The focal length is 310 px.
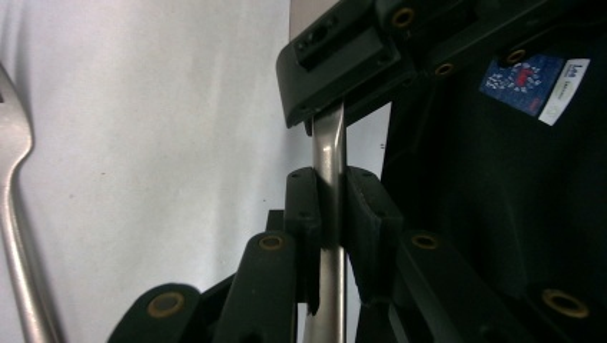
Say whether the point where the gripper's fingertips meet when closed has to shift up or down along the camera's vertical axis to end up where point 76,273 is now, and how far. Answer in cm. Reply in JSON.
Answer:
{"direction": "down", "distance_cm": 3.5}

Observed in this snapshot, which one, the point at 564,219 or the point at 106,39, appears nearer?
the point at 106,39

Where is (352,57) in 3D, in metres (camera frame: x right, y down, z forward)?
(0.012, -0.027, 0.073)

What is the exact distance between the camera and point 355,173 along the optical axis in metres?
0.095

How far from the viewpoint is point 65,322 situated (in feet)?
0.415

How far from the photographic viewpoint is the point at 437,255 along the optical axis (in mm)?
64

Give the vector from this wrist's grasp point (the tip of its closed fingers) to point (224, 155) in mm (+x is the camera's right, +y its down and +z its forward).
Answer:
(-47, -15, 34)

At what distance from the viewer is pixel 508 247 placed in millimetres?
203

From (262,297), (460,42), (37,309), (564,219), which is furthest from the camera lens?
(564,219)

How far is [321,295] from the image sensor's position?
91mm

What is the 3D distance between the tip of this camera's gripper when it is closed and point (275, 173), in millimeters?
48

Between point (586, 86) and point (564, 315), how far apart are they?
0.217 meters

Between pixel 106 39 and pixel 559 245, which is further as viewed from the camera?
pixel 559 245

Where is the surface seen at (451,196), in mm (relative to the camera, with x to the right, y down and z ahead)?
(104, 17, 217)

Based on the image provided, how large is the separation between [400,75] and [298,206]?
43 millimetres

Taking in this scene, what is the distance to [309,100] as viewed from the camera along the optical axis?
0.266 ft

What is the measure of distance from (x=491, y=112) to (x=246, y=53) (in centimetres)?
17.3

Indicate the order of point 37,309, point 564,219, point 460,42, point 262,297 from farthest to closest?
point 564,219 → point 37,309 → point 460,42 → point 262,297

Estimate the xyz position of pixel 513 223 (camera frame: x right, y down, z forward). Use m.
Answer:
(0.139, 0.034, 0.204)

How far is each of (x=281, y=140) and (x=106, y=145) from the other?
0.077 metres

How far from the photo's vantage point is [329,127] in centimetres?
9.2

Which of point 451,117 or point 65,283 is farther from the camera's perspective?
point 451,117

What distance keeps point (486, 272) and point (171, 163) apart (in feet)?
0.679

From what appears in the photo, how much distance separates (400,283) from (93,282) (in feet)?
0.417

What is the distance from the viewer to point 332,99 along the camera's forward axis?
8.2 cm

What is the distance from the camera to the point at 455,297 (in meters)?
0.052

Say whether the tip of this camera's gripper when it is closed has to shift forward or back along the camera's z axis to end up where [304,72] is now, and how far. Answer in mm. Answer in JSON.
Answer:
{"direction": "back", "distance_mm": 32}
